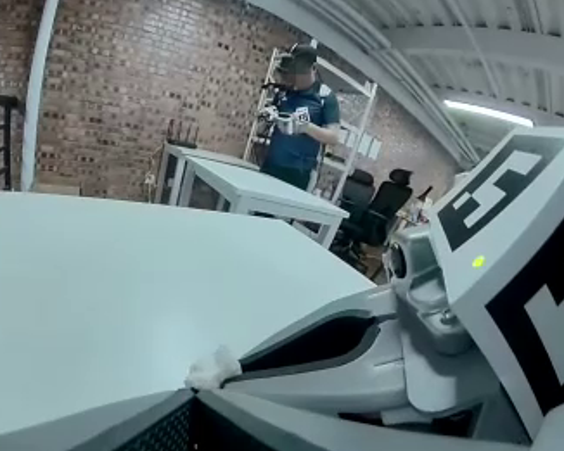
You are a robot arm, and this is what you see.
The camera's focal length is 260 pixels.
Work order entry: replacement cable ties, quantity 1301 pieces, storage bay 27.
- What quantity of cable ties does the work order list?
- The work order lists 1301 pieces.
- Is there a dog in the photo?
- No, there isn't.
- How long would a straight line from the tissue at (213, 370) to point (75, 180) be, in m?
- Approximately 2.62m
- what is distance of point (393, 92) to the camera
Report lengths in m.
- Approximately 3.97m
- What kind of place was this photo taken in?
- It was taken in an indoor workspace with brick walls.
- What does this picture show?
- A robotic or hand-held gripper holds a small white wad at a pale table, while a person in a cap and dark blue shirt stands by another table in front of a brick wall.
